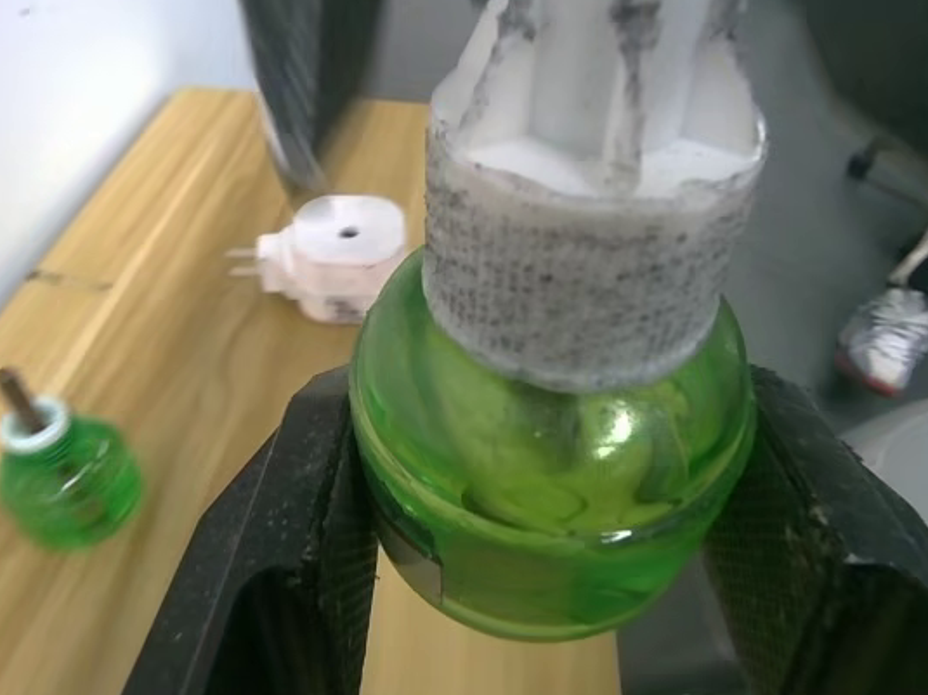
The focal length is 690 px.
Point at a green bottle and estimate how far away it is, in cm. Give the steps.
Pixel: (66, 479)
Edges: (22, 527), (79, 416)
Span in pixels = √((79 - 22)² + (527 - 416)²) = 125 px
Physical span ≈ 4.4 cm
Depth = focal length · physical span / span in pixels = 690 · 4.4 / 125 = 24.3 cm
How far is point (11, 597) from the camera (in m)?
0.237
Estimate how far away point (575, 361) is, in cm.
5.5
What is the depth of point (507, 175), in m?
0.050
